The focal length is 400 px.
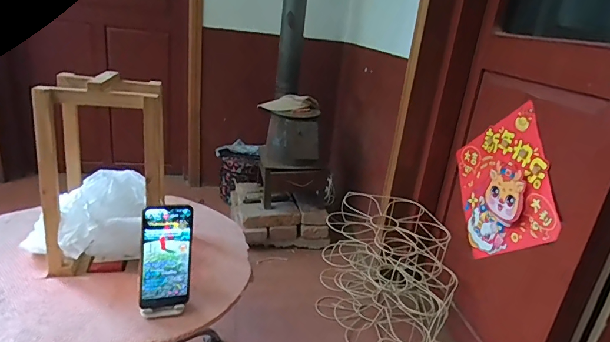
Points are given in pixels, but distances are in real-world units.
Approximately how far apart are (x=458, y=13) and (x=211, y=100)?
47.22 inches

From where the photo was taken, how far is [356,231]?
1.247 m

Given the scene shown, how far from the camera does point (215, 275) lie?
756 millimetres

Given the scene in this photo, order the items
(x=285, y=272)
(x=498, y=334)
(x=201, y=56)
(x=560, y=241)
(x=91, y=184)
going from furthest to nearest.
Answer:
(x=201, y=56)
(x=285, y=272)
(x=498, y=334)
(x=560, y=241)
(x=91, y=184)

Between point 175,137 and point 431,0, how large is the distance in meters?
1.377

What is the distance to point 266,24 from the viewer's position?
1.569 metres

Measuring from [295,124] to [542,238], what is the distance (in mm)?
849

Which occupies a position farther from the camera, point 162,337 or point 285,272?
point 285,272

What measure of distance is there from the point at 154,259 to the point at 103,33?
4.981 feet

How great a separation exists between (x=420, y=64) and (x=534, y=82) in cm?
30.0

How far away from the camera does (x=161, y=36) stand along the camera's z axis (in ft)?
5.961

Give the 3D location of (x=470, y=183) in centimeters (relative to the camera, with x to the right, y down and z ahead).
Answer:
(47.9, 3.7, 115.2)

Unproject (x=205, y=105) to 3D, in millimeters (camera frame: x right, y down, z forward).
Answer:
(-453, -300, 1823)

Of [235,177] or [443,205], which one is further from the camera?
[235,177]

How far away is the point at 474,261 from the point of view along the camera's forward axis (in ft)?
3.709

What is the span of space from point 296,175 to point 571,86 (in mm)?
926

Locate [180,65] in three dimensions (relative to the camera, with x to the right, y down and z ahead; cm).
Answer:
(-55.1, -46.8, 176.5)

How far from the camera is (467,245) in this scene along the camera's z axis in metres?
1.155

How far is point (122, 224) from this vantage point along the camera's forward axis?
0.698 metres

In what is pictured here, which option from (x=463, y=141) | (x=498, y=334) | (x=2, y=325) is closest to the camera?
(x=2, y=325)

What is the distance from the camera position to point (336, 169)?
69.92 inches

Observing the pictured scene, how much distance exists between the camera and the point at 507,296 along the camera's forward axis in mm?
1027

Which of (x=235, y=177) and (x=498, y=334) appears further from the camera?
(x=235, y=177)
